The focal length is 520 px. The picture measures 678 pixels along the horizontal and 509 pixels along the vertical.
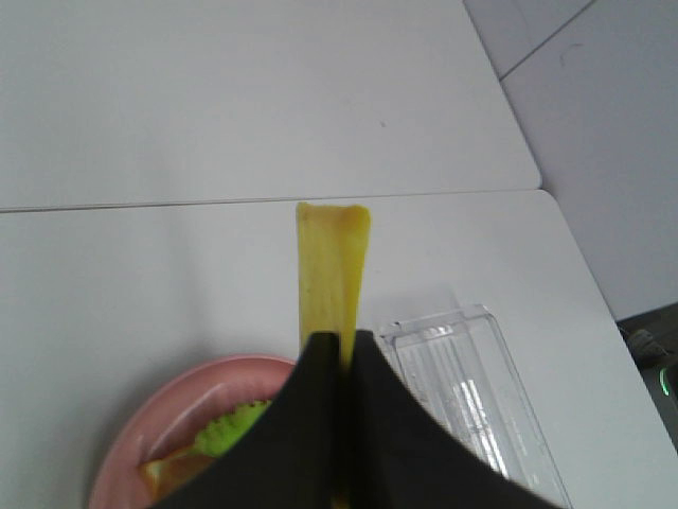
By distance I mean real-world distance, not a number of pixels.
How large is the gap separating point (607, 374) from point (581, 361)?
47 millimetres

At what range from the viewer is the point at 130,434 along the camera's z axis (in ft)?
1.098

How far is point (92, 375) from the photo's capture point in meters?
0.355

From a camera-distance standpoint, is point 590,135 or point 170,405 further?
point 590,135

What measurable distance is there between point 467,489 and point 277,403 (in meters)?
0.035

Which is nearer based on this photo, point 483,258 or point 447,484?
point 447,484

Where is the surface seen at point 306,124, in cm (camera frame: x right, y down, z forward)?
(-3.3, -11.5, 56.2)

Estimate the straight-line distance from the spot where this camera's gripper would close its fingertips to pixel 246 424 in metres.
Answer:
0.273

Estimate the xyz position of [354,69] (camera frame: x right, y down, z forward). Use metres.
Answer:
(0.021, -0.199, 0.646)

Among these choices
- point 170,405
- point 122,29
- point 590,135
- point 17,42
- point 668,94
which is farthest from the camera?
point 590,135

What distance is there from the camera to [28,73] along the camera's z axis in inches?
16.74

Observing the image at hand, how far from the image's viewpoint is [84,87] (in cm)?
44.6

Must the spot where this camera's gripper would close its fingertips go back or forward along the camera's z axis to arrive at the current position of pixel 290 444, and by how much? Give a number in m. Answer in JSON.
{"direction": "back", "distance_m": 0.047}

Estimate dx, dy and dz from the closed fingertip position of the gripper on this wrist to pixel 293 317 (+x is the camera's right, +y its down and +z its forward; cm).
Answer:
(-3.7, 4.3, 33.2)

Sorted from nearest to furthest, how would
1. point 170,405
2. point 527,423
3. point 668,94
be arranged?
1. point 170,405
2. point 527,423
3. point 668,94

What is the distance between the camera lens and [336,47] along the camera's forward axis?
0.646m

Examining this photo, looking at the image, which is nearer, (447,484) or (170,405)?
(447,484)

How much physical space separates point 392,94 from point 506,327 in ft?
1.027

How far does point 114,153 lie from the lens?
434mm

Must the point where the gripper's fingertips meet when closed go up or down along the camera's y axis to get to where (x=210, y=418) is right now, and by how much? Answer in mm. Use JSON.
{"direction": "down", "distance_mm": 101}

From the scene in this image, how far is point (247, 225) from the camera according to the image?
18.47 inches

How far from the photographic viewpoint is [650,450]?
623mm

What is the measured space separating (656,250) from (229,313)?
0.538 m

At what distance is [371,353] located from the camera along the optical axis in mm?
103

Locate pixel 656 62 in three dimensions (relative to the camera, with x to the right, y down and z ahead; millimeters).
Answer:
(385, -204, 637)

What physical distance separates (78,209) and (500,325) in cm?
43.6

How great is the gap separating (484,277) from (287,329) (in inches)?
10.49
